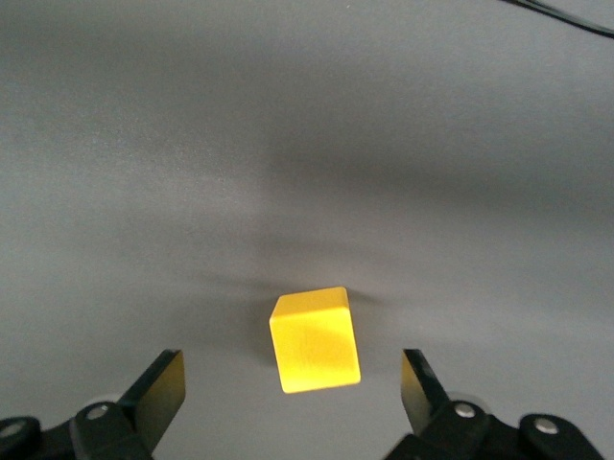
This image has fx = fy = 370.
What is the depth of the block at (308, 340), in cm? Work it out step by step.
Real size ≈ 4.9 cm
Edges: (273, 347), (354, 333)
Apparent size = sqrt((354 - 273)^2 + (347 - 333)^2) = 82 px
Depth = focal length * real size / apparent size = 370 * 4.9 / 82 = 22.1 cm
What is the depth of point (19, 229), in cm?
27.5
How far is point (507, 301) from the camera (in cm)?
26.8
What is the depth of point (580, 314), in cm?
26.7
